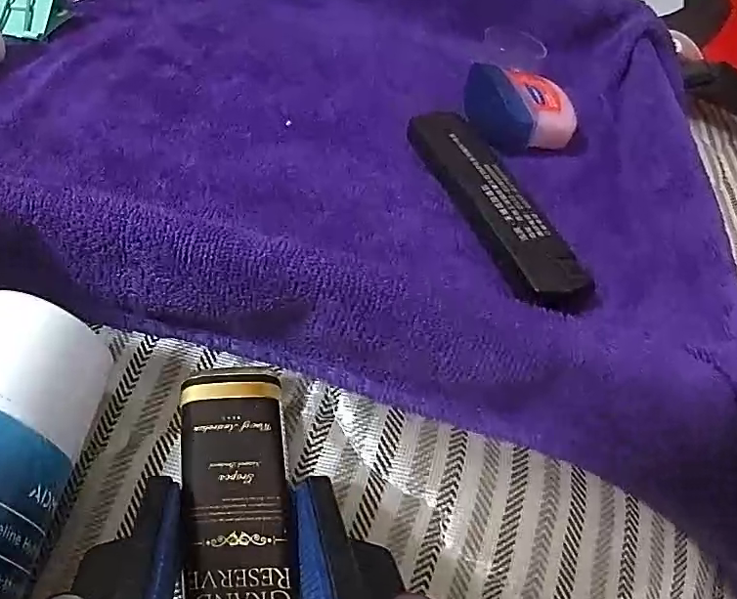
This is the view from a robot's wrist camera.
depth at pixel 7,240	123 millimeters
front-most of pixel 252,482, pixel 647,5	Pixel 252,482
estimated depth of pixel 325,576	82 millimeters
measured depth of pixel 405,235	171 millimeters
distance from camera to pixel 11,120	187 millimeters
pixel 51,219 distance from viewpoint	117 millimeters
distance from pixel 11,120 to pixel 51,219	105 millimeters
